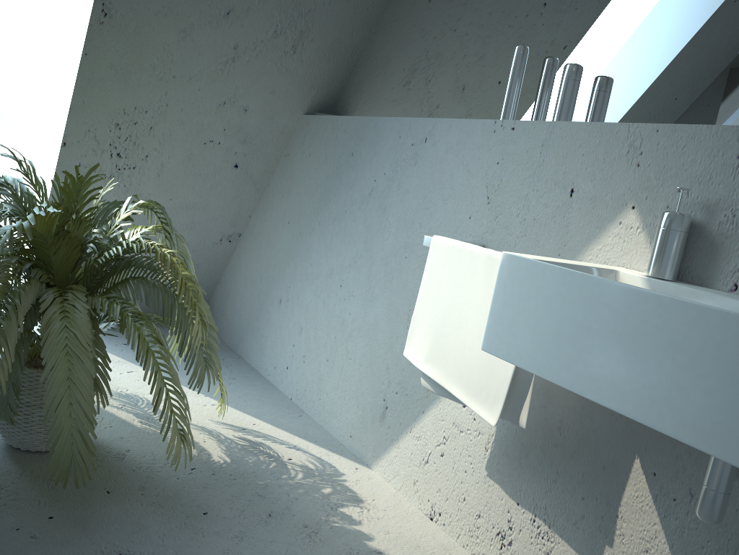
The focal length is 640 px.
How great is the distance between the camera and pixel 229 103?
2.73 m

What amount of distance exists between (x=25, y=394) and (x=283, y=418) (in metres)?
0.98

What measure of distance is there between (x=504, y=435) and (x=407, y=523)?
439mm

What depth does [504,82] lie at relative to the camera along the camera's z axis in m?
2.02

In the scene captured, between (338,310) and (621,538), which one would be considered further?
(338,310)

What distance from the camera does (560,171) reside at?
1662mm

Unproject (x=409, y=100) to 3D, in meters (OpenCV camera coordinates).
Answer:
(0.15, -0.67, 2.43)

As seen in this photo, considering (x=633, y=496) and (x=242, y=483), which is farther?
(x=242, y=483)

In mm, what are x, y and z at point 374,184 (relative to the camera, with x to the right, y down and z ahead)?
(20, -344, 2373)

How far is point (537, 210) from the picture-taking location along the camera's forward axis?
5.63 ft

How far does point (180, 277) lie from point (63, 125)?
125 centimetres

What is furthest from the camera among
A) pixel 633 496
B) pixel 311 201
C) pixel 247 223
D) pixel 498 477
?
pixel 247 223

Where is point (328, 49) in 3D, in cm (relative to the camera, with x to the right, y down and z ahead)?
(-17, -95, 268)

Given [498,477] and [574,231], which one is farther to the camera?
[498,477]

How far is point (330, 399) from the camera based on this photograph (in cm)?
252

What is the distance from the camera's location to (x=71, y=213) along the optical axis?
184 centimetres

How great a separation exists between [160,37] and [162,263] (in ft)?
3.51

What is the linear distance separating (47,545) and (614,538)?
1323mm

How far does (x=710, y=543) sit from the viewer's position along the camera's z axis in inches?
50.4

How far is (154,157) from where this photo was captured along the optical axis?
2.81 m

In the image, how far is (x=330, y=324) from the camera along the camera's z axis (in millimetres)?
2561

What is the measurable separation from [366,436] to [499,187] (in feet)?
3.34

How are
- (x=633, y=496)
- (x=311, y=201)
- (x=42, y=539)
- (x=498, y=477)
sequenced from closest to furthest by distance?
(x=633, y=496), (x=42, y=539), (x=498, y=477), (x=311, y=201)
